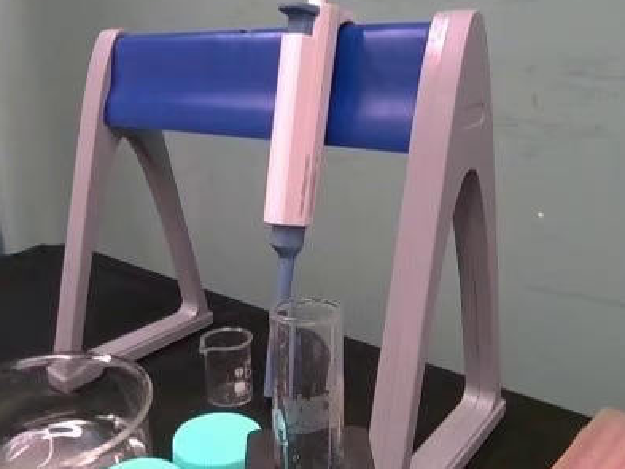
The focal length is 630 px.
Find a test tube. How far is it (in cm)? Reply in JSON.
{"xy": [306, 395], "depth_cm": 14.9}
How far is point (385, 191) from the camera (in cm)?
81.9
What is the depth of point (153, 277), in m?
0.744
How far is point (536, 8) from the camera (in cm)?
65.3
